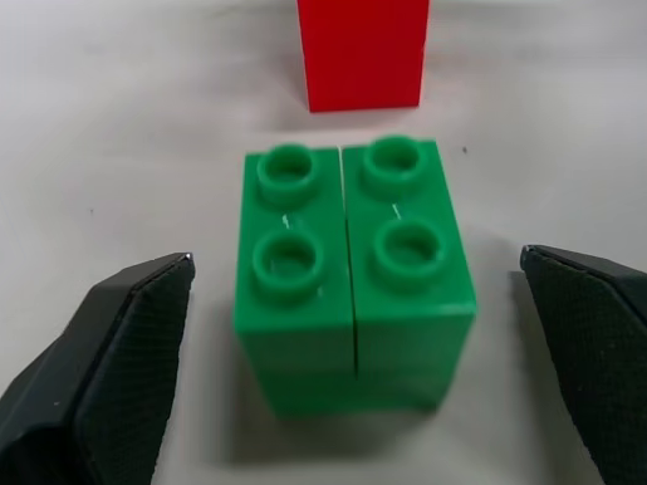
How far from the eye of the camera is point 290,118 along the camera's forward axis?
0.432ft

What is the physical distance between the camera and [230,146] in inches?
4.99

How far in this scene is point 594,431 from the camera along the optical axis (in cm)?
7.4

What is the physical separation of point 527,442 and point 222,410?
0.051 metres

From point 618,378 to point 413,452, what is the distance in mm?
33

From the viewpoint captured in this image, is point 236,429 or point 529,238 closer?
point 236,429

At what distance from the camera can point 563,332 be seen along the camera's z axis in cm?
8.0

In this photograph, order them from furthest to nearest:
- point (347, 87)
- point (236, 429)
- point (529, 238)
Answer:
point (347, 87), point (529, 238), point (236, 429)

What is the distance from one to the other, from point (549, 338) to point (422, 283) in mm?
40

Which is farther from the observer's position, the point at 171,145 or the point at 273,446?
the point at 171,145

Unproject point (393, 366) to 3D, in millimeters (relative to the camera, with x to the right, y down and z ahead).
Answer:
(10, 18, 73)

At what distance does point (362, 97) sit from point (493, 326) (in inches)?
2.67

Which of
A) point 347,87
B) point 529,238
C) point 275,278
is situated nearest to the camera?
point 275,278

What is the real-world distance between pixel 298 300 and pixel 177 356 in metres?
0.038

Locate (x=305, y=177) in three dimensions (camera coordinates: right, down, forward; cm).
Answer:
(-0.3, -1.0, 7.6)

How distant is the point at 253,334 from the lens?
0.064 meters

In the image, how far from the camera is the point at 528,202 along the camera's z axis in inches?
4.32

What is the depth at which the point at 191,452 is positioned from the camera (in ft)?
0.269

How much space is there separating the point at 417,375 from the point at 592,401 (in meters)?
0.025

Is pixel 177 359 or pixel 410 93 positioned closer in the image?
pixel 177 359

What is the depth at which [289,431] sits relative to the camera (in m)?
0.084

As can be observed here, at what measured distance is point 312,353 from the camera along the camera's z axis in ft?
0.228

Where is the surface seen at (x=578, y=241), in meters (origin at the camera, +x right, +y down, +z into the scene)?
(0.053, 0.000, 0.103)
